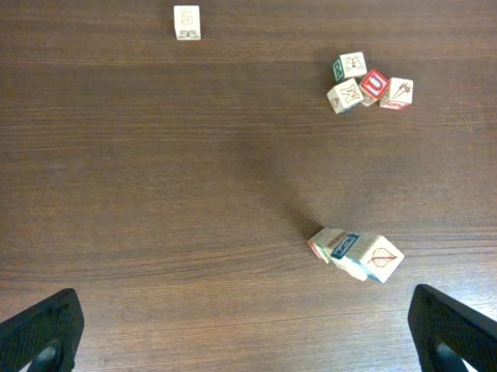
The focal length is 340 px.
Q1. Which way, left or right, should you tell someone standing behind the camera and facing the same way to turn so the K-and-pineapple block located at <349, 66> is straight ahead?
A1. Right

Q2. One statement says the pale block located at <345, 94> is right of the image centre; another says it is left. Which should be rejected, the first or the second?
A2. The second

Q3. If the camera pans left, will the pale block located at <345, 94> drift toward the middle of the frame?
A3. No

